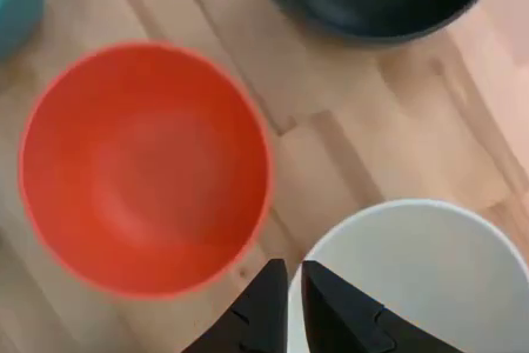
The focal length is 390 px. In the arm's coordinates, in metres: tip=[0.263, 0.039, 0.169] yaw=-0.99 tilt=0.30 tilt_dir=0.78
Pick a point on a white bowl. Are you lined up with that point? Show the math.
White bowl: at (427, 295)
Going straight down, the gripper lands at: (295, 218)
Error right in the picture ≈ 0.099 m
Error up in the picture ≈ -0.057 m
Picture right, in the arm's axes = (cos(yaw), sin(yaw)) = (cos(-0.99), sin(-0.99)) = (0.549, -0.836)
Picture up, in the arm's axes = (-sin(yaw), cos(yaw)) = (0.836, 0.549)
Move = error right × picture right + error up × picture up = 0.099 × (0.549, -0.836) + (-0.057) × (0.836, 0.549) = (0.007, -0.114) m
Goal = tip + move = (0.263, 0.039) + (0.007, -0.114) = (0.270, -0.075) m
Distance to move = √(0.007² + (-0.114)²) = 0.114 m
Lined up (within 0.02 m)? 0.114 ≥ 0.02, so no
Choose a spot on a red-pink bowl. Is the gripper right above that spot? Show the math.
Red-pink bowl: at (145, 166)
Going straight down, the gripper lands at: (295, 218)
Error right in the picture ≈ -0.113 m
Error up in the picture ≈ 0.038 m
Picture right, in the arm's axes = (cos(yaw), sin(yaw)) = (cos(-0.99), sin(-0.99)) = (0.549, -0.836)
Picture up, in the arm's axes = (-sin(yaw), cos(yaw)) = (0.836, 0.549)
Move = error right × picture right + error up × picture up = -0.113 × (0.549, -0.836) + 0.038 × (0.836, 0.549) = (-0.030, 0.115) m
Goal = tip + move = (0.263, 0.039) + (-0.030, 0.115) = (0.233, 0.154) m
Distance to move = √((-0.030)² + 0.115²) = 0.119 m
Lined up (within 0.02 m)? 0.119 ≥ 0.02, so no
